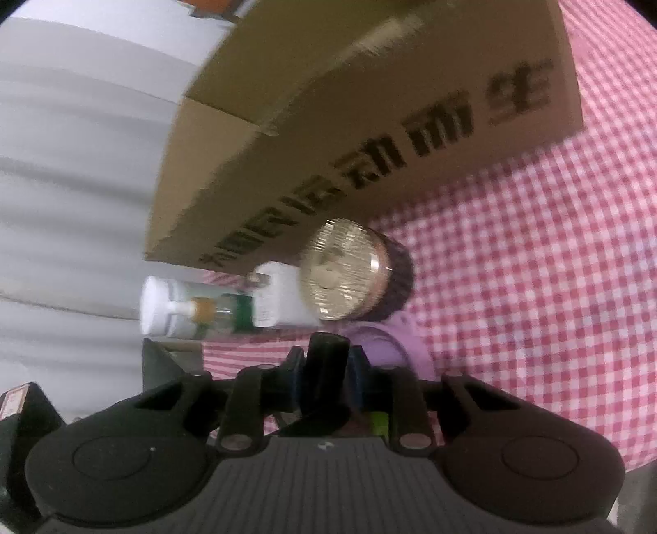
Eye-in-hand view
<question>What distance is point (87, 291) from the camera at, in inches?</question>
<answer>33.8 in.</answer>
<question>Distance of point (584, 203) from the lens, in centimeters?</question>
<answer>10.8 cm.</answer>
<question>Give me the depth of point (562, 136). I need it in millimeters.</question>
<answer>111 mm.</answer>
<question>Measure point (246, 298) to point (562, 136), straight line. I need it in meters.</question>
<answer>0.242 m.</answer>
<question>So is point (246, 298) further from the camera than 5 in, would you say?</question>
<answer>Yes.</answer>
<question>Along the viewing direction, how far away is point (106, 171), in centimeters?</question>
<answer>94.8 cm.</answer>
